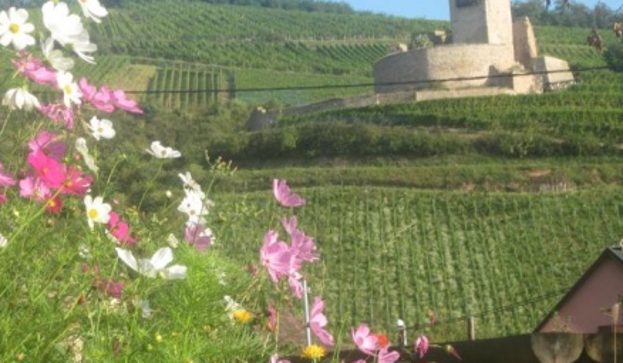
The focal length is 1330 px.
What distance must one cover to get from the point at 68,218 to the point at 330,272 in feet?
106

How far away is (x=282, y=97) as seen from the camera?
250 ft

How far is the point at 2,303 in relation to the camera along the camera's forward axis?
7.27ft

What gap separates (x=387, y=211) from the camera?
43.9 meters

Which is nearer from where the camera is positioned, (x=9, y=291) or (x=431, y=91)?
(x=9, y=291)

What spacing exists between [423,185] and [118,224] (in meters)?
45.7

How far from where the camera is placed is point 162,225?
3.02 metres

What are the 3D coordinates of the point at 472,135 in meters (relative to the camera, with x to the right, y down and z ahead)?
(7.00, -1.97, 58.08)

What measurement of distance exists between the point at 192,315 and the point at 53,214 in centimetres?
66

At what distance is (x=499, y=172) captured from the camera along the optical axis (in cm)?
4919

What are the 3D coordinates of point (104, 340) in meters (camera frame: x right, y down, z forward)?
(-0.33, 0.25, 2.10)

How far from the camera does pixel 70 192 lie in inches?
95.5

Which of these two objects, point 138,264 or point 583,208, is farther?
point 583,208

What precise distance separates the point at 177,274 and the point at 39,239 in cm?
39

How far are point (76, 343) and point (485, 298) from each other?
32.8m

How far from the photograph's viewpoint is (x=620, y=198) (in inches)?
1696

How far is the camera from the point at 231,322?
94.6 inches

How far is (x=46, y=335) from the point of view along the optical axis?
209 centimetres

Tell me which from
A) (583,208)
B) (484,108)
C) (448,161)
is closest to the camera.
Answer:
(583,208)

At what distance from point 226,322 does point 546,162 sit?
5014cm

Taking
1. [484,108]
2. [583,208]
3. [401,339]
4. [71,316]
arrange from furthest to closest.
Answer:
[484,108], [583,208], [401,339], [71,316]

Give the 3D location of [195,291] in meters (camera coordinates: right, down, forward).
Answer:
(-0.19, 0.18, 2.19)

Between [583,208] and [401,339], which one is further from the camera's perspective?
[583,208]
